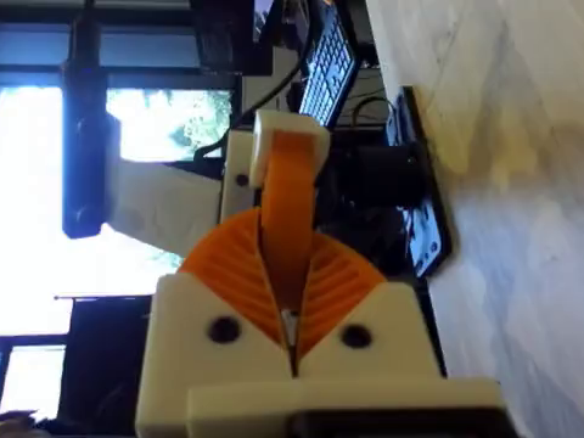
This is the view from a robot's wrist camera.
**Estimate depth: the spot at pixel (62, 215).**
Around 31.9 cm.

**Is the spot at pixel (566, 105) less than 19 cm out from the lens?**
nope

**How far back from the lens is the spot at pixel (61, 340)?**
I'd estimate 196.8 cm.

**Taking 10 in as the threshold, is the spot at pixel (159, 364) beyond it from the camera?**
nope

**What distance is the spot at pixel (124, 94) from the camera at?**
Somewhere near 262.9 cm.

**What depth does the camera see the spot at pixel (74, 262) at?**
Roughly 215.1 cm from the viewpoint.

